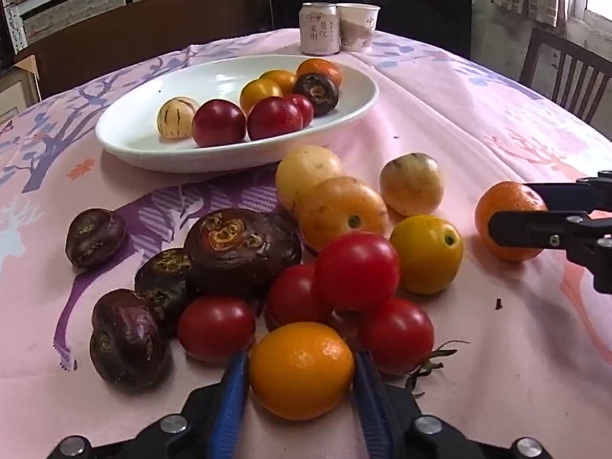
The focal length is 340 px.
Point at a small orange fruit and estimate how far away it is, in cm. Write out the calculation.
Pixel: (301, 371)
Opposite edges: (251, 387), (353, 355)
Span in pixels = sqrt((353 - 251)^2 + (387 - 355)^2) = 107 px
True span ≈ 3.6 cm
Distance from the camera = focal length * true span / span in pixels = 340 * 3.6 / 107 = 11.4 cm
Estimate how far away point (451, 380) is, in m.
0.13
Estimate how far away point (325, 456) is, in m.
0.11
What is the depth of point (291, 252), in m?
0.15
